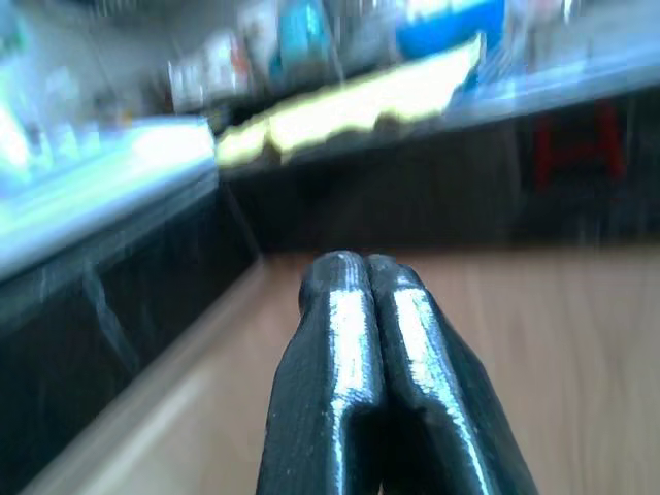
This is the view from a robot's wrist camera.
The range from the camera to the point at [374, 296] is 7.6 cm.
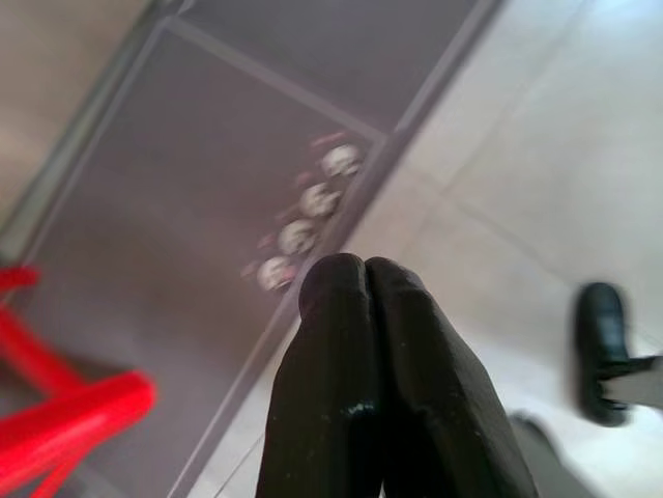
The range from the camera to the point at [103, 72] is 66.5 cm.
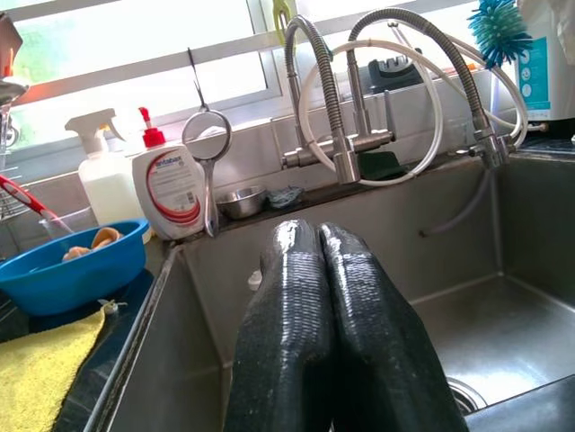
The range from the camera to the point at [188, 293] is 48.5 cm.
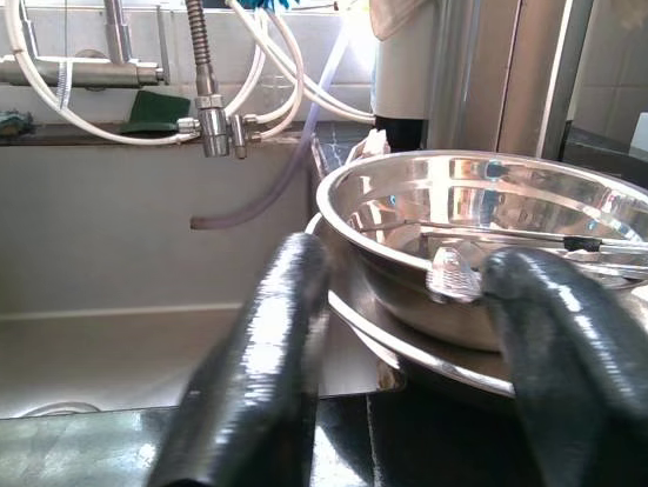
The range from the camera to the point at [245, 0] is 40.5 cm.
